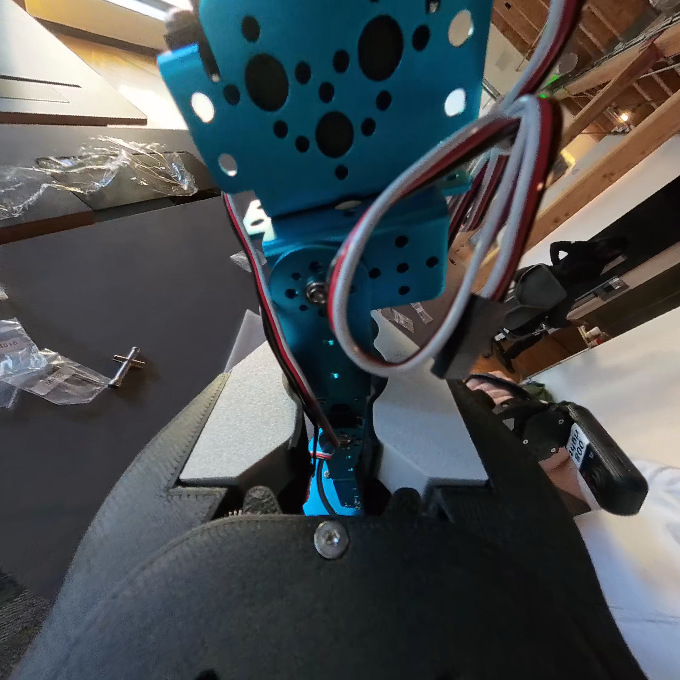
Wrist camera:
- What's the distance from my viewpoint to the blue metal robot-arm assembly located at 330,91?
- ~2.1 inches
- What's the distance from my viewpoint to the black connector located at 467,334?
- ~2.3 inches
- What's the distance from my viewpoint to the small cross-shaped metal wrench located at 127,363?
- ~11.0 inches
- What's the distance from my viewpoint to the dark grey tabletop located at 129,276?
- ~13.4 inches
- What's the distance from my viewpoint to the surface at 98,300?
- ~12.0 inches
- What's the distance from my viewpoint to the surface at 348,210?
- ~2.6 inches
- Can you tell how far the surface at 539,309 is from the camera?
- ~112.6 inches
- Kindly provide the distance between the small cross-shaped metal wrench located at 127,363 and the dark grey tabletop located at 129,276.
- ~4.8 inches
